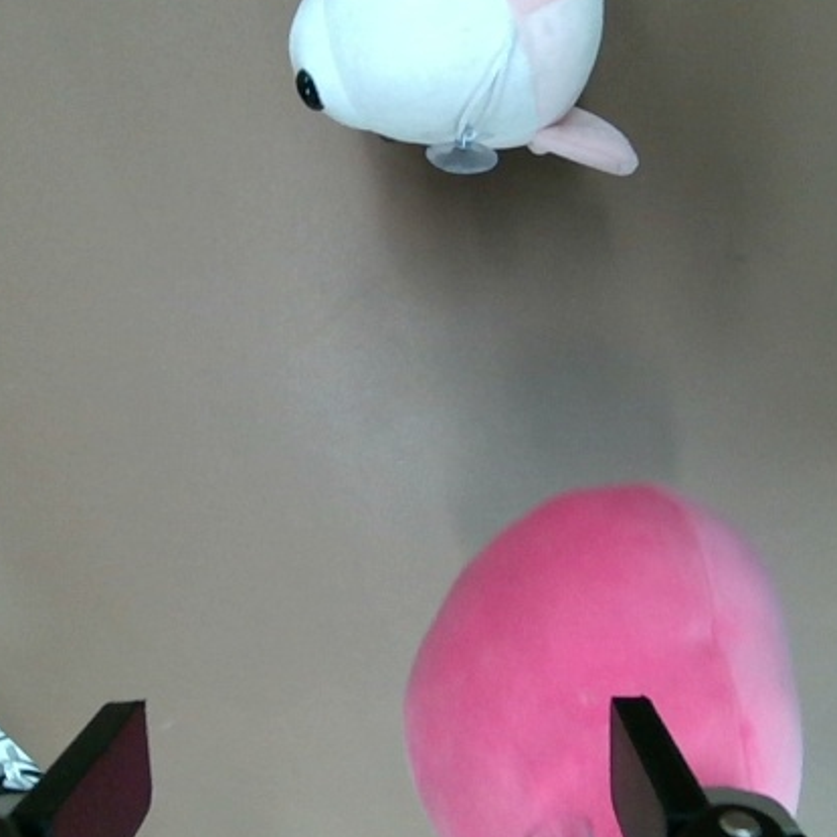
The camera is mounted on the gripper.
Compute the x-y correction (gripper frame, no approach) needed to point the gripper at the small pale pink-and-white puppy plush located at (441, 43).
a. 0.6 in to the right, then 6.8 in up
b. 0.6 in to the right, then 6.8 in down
a
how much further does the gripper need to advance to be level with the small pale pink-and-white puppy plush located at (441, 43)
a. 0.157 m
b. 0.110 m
b
